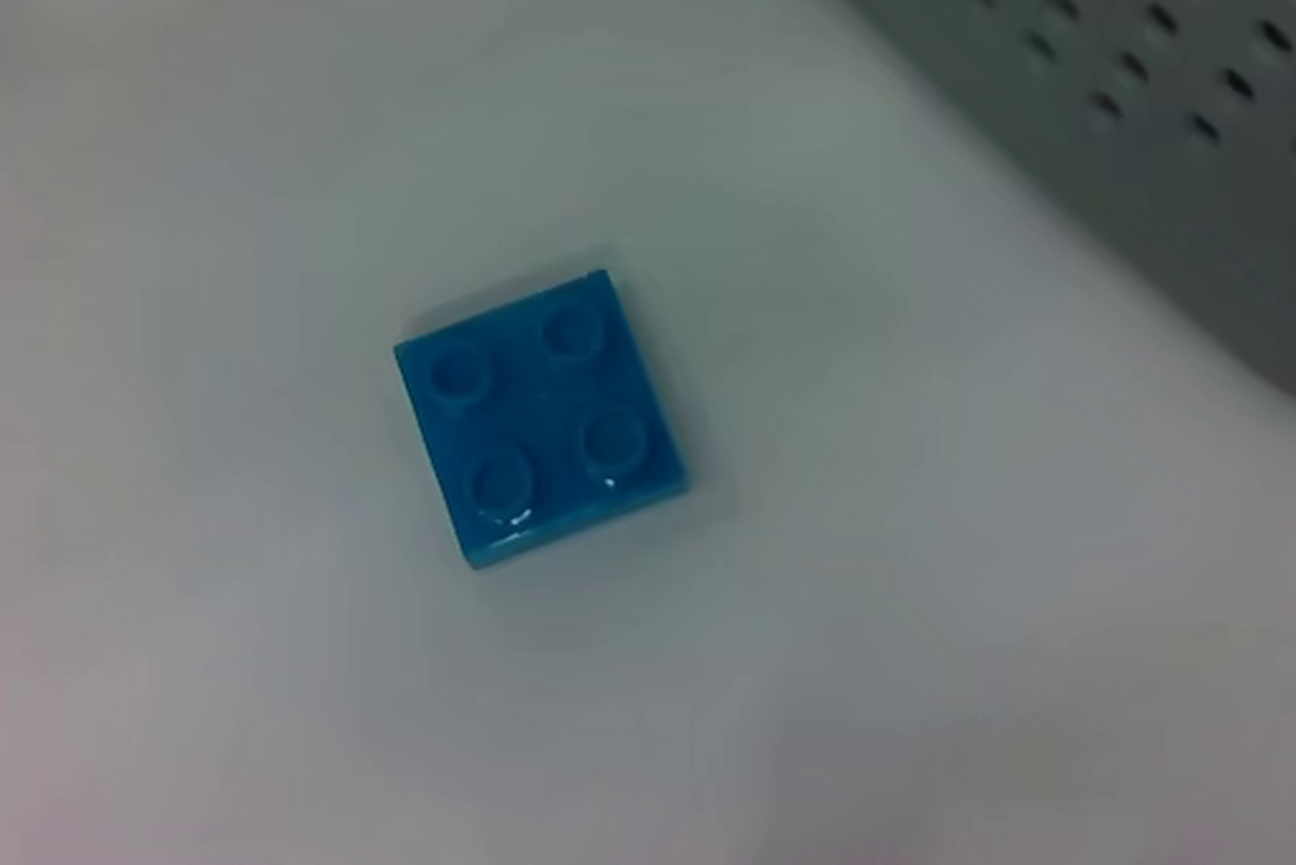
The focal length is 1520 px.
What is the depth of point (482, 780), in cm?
19.8
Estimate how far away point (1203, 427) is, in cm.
20.8
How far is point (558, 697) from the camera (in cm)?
20.1
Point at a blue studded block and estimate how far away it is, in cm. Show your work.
Pixel: (538, 427)
Edges: (499, 306), (581, 529)
Size in pixels = √((581 - 499)² + (529 - 306)²) = 238 px
True size ≈ 3.3 cm
Depth = focal length · true size / size in pixels = 1520 · 3.3 / 238 = 21.1 cm
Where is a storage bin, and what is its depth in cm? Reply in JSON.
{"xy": [1118, 11], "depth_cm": 17.0}
